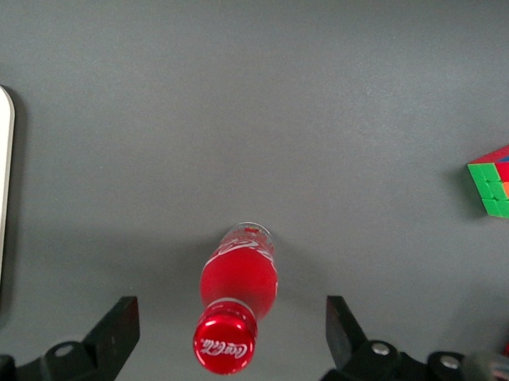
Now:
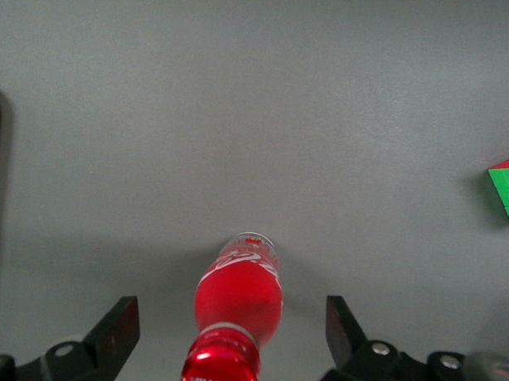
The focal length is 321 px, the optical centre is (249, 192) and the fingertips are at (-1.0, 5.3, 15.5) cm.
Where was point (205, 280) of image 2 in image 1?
[209, 264]
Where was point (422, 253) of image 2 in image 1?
[406, 240]
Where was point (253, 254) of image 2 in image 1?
[251, 242]
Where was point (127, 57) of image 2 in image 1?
[133, 59]
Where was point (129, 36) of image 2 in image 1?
[135, 39]
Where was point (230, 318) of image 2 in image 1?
[232, 294]
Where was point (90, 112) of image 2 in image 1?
[99, 111]
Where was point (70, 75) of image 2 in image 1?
[79, 77]
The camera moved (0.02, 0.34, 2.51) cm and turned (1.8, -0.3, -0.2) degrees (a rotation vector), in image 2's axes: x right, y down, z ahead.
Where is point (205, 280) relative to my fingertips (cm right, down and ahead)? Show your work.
In image 1: (209, 264)
Lens distortion: small
With the camera's turn undone = (209, 264) rotated by (-1.8, 0.3, 0.2) degrees = (210, 274)
Parallax in y = 274 - 280 = -6 px, too small to triangulate
Estimated depth ~ 18.5 cm
Right of the camera = (x - centre x) * depth / focal length = (205 - 249) * 18.5 / 321 = -2.5 cm
Down from the camera = (y - centre y) * depth / focal length = (280 - 192) * 18.5 / 321 = 5.1 cm
From the fingertips = (right, down, depth) - fingertips = (-2.5, 5.1, 18.5) - (-1.0, 5.3, 15.5) = (-1.5, -0.2, 3.0) cm
Would the fingertips close on that exact spot? no
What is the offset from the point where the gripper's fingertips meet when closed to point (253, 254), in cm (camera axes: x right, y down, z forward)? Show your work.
In image 1: (251, 242)
Lens distortion: small
With the camera's turn undone = (251, 242) rotated by (-1.8, 0.3, 0.2) degrees = (253, 252)
Parallax in y = 252 - 254 = -2 px, too small to triangulate
Estimated depth ~ 20.9 cm
Right of the camera = (x - centre x) * depth / focal length = (253 - 249) * 20.9 / 321 = 0.3 cm
Down from the camera = (y - centre y) * depth / focal length = (254 - 192) * 20.9 / 321 = 4.0 cm
From the fingertips = (right, down, depth) - fingertips = (0.3, 4.0, 20.9) - (-1.0, 5.3, 15.5) = (1.3, -1.3, 5.4) cm
Would the fingertips close on that exact spot? no
